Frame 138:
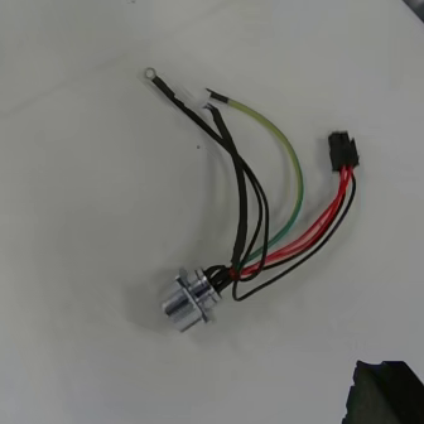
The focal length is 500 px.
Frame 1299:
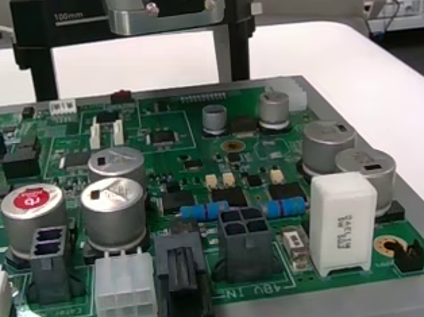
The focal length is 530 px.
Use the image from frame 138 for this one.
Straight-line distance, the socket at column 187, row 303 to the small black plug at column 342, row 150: 150 mm.
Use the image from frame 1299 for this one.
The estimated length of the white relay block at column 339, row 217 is 25 mm.
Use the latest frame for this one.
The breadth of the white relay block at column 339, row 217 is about 17 mm.
